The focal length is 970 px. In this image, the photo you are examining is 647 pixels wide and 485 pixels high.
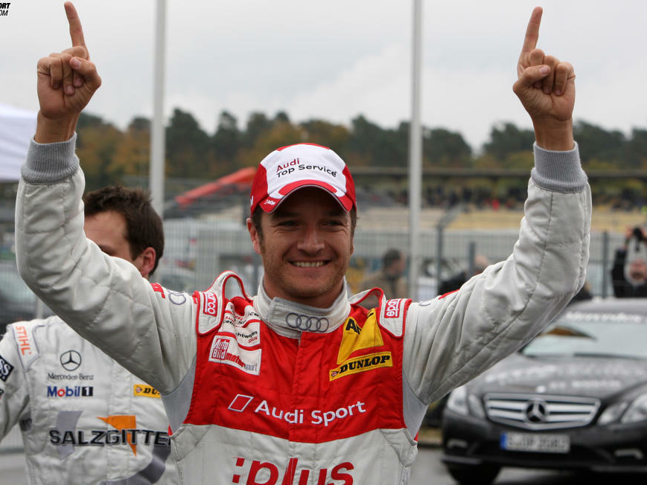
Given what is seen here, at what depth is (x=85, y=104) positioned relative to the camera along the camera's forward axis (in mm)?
2102

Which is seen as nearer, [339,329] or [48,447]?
[339,329]

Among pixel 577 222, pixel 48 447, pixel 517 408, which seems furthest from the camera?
pixel 517 408

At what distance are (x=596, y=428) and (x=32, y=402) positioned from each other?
199 inches

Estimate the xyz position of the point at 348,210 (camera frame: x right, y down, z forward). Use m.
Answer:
(0.06, -0.08, 2.32)

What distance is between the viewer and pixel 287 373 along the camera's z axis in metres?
2.28

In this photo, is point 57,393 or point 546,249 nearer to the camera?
point 546,249

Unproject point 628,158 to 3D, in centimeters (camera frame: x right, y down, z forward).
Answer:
(2064, -573, 6554)

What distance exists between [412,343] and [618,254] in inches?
403

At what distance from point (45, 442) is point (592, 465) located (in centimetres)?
499

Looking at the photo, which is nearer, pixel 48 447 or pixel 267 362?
pixel 267 362

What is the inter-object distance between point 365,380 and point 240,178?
523 inches

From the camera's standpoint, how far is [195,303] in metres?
2.38

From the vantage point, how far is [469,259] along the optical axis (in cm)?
1132

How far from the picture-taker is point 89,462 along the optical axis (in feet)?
9.37

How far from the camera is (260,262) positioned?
10.0 metres

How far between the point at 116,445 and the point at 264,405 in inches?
32.4

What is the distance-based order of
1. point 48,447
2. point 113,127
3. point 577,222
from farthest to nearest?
point 113,127, point 48,447, point 577,222

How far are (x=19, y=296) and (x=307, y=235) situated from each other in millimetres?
7437

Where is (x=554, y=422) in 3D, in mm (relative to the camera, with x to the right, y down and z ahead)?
(1711, 1339, 7173)

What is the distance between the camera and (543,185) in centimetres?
212

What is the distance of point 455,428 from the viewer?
296 inches

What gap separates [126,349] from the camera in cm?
222
